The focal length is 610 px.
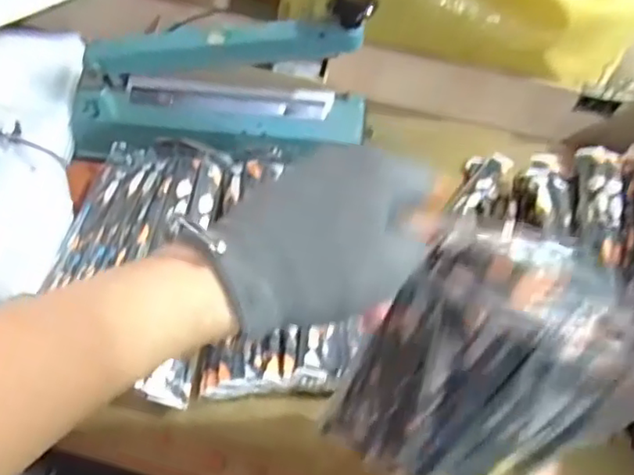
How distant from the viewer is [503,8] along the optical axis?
662mm

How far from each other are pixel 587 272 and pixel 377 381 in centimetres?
29.3

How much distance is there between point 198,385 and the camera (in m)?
0.514

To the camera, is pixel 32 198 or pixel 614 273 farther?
pixel 614 273

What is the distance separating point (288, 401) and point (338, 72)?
1.395ft

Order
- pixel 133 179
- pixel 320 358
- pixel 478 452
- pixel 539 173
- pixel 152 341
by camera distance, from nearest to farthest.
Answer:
pixel 152 341 → pixel 478 452 → pixel 320 358 → pixel 133 179 → pixel 539 173

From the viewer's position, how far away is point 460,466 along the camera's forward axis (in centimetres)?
40.6

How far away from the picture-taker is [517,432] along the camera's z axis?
0.356 meters

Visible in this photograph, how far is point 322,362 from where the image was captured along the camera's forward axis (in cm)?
51.3

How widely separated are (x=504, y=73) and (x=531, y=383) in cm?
51.4

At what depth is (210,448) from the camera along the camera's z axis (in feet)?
1.622

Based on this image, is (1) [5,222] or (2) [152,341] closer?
(2) [152,341]

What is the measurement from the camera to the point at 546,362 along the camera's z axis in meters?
0.302

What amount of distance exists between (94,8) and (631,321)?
24.84 inches

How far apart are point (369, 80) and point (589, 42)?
0.770 ft

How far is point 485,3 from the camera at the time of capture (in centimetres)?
66.0

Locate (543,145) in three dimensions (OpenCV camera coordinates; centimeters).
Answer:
(25.3, -10.4, 76.0)

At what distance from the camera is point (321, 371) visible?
0.511 meters

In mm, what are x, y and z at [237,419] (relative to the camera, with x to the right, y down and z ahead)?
(-70, 157, 514)

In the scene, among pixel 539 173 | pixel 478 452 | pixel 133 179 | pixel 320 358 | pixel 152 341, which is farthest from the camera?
pixel 539 173

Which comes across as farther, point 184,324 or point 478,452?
point 478,452

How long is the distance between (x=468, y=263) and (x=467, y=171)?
0.430 m

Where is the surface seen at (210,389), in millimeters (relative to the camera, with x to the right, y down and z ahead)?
(-92, 130, 507)
